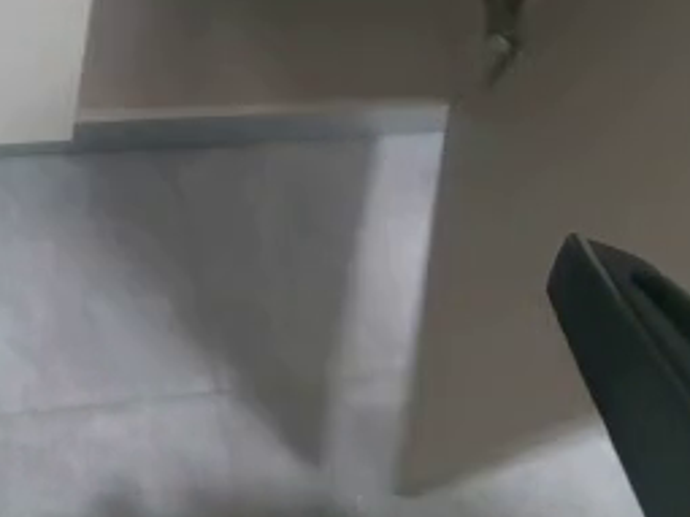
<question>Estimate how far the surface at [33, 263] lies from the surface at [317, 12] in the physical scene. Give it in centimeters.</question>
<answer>about 35.1 cm</answer>
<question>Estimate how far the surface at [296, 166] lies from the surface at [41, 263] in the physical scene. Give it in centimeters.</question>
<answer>about 28.4 cm</answer>
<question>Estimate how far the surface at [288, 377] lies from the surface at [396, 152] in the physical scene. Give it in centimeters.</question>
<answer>about 28.0 cm</answer>
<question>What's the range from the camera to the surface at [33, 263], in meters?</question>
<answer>about 0.778 m</answer>
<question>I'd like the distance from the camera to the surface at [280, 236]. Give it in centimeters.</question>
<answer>about 88.5 cm</answer>
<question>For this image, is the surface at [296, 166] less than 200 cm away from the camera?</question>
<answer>yes</answer>
